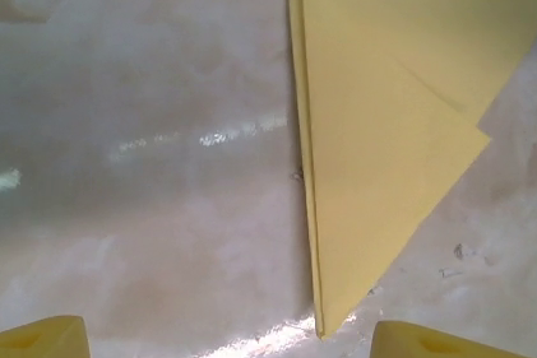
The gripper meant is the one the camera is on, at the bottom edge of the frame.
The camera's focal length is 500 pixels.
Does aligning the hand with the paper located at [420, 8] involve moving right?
Yes
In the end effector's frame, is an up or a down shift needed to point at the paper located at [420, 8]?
Up
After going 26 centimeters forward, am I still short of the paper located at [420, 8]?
No
